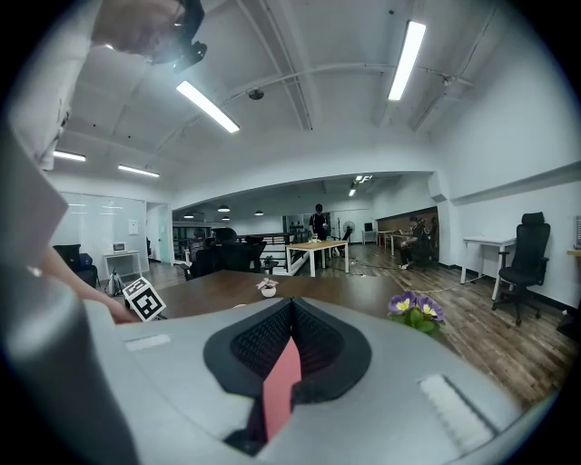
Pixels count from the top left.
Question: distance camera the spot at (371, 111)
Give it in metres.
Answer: 2.03

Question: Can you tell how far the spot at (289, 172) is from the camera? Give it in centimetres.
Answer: 283

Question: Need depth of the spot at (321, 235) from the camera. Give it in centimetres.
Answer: 334

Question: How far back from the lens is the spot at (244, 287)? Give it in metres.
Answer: 0.68

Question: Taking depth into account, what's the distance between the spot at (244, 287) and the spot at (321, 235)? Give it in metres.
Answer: 2.83

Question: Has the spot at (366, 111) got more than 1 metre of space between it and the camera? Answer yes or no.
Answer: Yes

